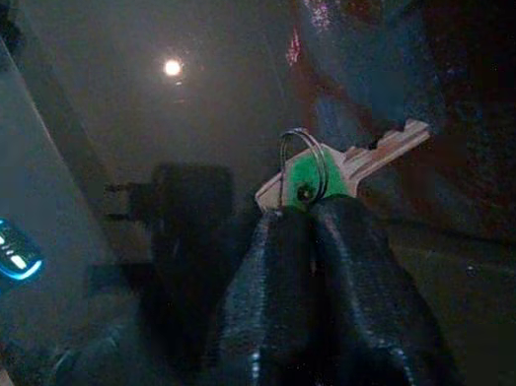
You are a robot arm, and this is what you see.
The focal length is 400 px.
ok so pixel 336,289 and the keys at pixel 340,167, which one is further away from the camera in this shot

the keys at pixel 340,167

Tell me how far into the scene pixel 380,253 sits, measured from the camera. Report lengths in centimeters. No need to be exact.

7cm

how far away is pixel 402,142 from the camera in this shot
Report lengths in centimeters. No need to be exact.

12cm

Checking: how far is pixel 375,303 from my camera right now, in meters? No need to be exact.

0.06m

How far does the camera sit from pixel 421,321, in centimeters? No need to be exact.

6cm

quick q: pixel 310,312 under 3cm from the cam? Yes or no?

no

